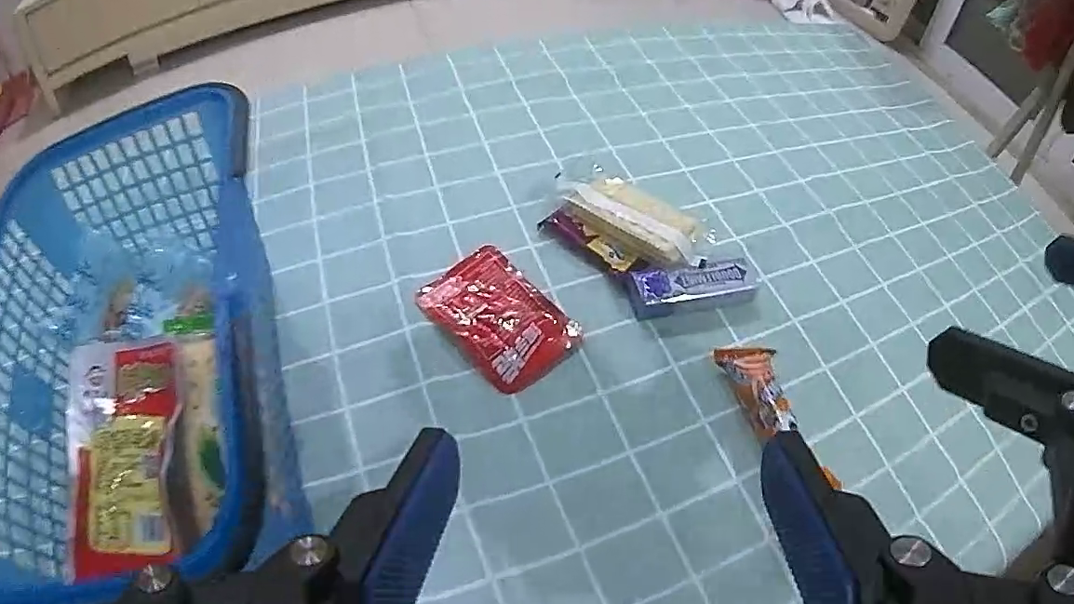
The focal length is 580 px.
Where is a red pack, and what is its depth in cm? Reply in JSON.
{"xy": [501, 319], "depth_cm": 30.4}
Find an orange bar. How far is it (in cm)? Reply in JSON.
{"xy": [754, 391], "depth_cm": 28.3}
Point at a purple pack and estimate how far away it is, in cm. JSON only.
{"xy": [693, 287], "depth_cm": 32.3}
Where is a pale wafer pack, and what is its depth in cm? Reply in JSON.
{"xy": [631, 219], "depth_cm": 33.8}
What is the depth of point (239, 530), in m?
0.12
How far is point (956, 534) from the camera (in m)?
0.26
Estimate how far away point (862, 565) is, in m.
0.07
